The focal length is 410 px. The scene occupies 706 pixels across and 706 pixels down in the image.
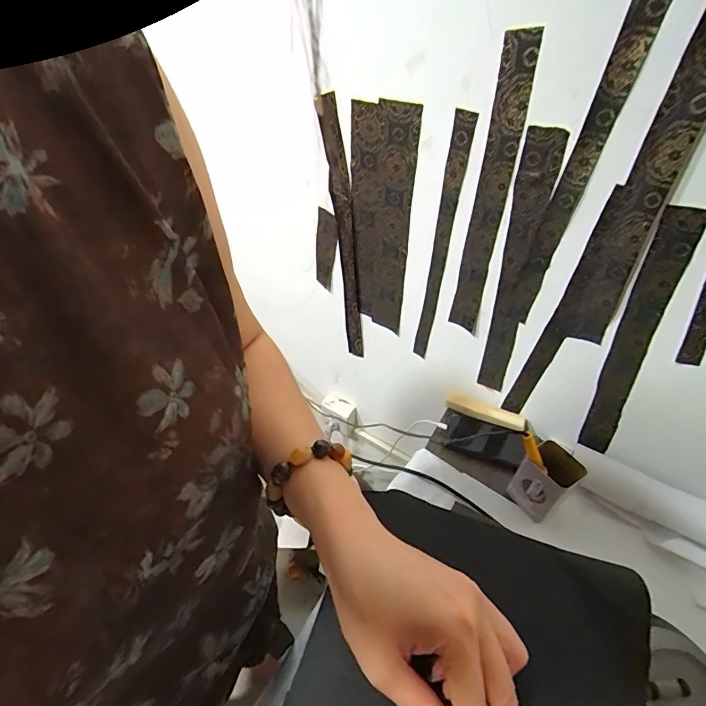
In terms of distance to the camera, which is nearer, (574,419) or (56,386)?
(56,386)

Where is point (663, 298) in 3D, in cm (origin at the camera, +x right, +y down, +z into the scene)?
(39.9, -7.0, 53.0)

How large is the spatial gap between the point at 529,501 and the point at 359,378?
0.47 m

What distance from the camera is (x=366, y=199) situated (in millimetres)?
688

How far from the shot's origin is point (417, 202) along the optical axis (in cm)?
64.0

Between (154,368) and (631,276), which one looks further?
(631,276)

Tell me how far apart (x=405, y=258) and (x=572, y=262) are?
260 mm

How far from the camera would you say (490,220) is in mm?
592

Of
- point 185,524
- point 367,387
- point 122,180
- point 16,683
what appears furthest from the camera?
point 367,387

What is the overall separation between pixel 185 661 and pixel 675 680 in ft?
1.68

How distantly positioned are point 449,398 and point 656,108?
1.739 feet

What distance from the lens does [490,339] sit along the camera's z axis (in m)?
0.72

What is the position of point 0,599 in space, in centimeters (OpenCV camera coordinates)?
(-12.7, 8.9, 14.9)

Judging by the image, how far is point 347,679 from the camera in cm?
25.7

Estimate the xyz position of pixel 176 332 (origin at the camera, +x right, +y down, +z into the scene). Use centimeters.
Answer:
(-9.3, -1.1, 21.8)

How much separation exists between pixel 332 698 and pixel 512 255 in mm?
559

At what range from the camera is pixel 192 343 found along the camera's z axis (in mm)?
227

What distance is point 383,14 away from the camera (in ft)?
1.75

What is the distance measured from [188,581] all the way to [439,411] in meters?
0.69

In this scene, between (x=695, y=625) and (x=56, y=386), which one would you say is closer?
(x=56, y=386)

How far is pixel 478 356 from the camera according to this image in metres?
0.75

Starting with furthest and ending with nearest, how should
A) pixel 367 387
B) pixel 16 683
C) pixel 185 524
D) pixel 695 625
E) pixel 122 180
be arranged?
1. pixel 367 387
2. pixel 695 625
3. pixel 185 524
4. pixel 122 180
5. pixel 16 683

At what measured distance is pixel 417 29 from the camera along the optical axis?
515 mm
